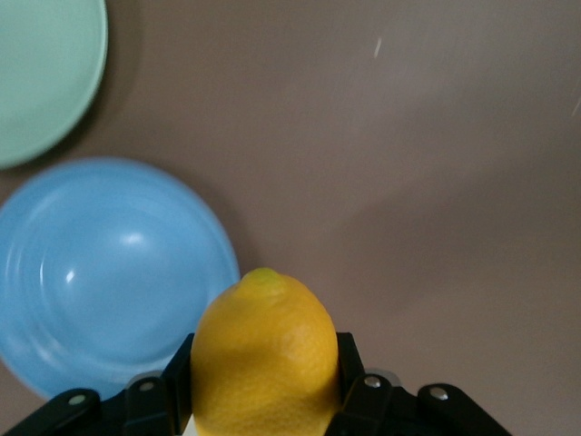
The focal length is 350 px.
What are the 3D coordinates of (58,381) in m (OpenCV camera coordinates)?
(-0.181, 0.125, 0.269)

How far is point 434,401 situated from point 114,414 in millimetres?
95

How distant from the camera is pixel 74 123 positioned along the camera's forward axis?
0.815 ft

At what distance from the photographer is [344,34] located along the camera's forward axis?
0.857 feet

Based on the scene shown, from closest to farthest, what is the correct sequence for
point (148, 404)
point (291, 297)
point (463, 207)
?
point (148, 404)
point (291, 297)
point (463, 207)

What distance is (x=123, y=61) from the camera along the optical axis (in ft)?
0.868

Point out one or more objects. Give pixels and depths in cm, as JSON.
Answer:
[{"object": "lemon", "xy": [264, 353], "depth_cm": 11.5}]

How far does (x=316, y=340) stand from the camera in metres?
0.124

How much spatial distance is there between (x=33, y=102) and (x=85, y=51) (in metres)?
0.054

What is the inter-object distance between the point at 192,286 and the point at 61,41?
0.656ft

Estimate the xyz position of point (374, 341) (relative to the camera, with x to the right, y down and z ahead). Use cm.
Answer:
(6.8, 10.2, 29.2)

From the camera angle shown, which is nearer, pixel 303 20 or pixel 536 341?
pixel 303 20

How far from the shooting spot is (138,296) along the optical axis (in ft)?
0.888

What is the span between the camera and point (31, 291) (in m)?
0.262

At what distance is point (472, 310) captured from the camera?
28.8 centimetres

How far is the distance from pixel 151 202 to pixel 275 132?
4.19 inches

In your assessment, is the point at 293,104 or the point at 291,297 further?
the point at 293,104

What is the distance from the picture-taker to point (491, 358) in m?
0.293
